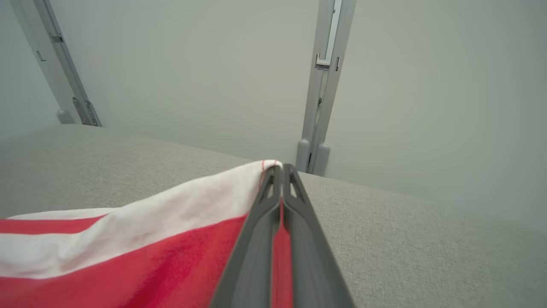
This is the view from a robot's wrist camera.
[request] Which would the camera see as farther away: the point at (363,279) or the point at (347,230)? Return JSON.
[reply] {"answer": "point at (347,230)"}
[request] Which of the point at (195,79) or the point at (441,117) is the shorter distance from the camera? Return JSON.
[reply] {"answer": "point at (441,117)"}
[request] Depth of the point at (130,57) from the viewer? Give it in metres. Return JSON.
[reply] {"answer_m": 0.720}
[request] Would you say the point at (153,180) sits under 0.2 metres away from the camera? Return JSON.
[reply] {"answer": false}
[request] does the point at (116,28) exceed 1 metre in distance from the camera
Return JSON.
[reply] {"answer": false}
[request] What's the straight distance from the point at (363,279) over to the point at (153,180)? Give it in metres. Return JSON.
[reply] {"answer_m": 0.302}
